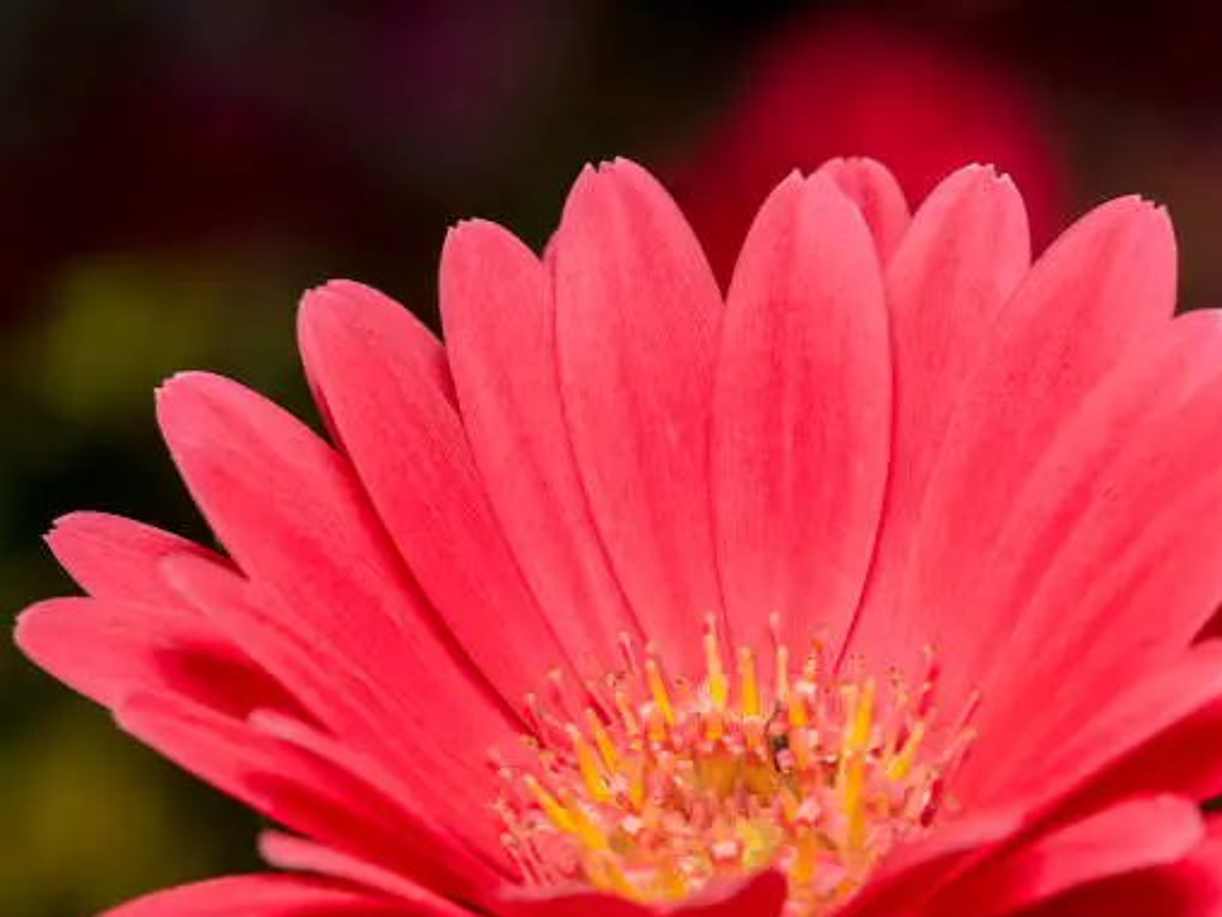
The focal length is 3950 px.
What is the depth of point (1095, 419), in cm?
21.4
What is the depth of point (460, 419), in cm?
22.8
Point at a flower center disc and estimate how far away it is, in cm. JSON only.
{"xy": [730, 778], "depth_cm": 23.9}
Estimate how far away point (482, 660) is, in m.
0.228
